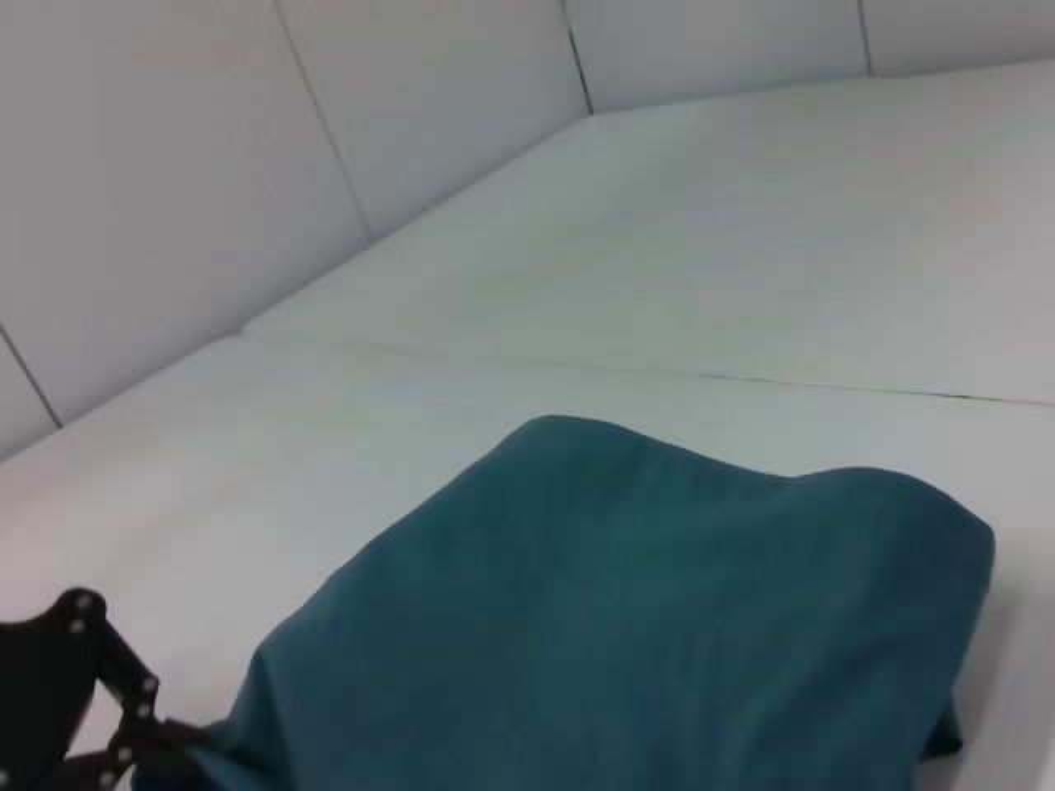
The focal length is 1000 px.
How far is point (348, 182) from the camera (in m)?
1.082
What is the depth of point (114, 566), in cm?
61.9
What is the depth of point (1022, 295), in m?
0.563
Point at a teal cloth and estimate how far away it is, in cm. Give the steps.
Position in the image: (620, 610)
Endpoints: (307, 603), (981, 603)
Apparent span = 981 - 307 = 674 px
Actual span ~ 26.5 cm
Distance = focal length * actual span / apparent span = 1000 * 26.5 / 674 = 39.3 cm
